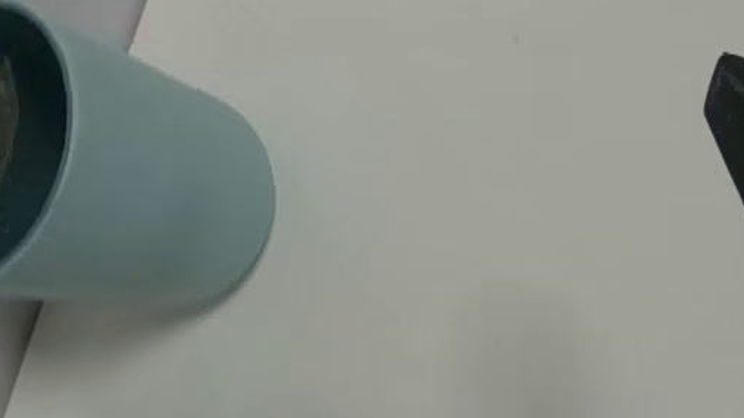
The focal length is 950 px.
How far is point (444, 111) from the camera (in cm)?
29.2
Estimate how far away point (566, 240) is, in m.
0.264
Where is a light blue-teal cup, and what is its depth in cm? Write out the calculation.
Location: (152, 192)
Opposite edges: (20, 300), (123, 49)
Apparent size = √((123 - 20)² + (300 - 49)²) = 271 px
Physical size ≈ 6.8 cm
Distance from the camera = focal length · physical size / apparent size = 950 · 6.8 / 271 = 23.8 cm
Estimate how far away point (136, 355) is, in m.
0.328
